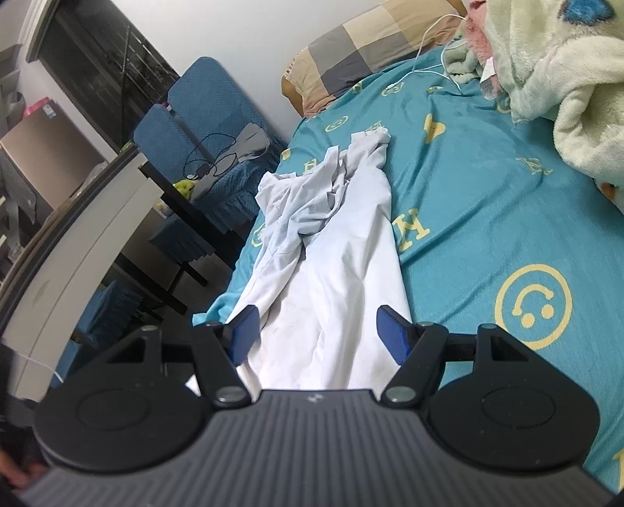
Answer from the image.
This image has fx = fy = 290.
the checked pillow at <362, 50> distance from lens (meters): 0.798
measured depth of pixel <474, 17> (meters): 0.347
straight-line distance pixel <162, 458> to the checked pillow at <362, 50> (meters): 1.029
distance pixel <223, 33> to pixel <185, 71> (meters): 0.270
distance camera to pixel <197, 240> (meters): 1.235
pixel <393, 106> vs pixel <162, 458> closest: pixel <162, 458>
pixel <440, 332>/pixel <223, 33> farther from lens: pixel <223, 33>
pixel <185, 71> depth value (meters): 1.128
